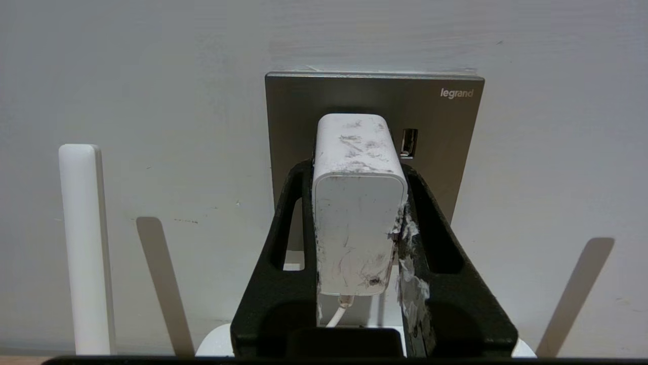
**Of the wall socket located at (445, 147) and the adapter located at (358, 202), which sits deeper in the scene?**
the wall socket

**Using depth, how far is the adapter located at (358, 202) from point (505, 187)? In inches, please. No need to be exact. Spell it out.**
four inches

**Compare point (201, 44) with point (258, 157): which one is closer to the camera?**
point (201, 44)

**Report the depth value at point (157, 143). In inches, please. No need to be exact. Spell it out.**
six inches

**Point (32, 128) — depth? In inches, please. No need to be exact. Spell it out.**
six inches

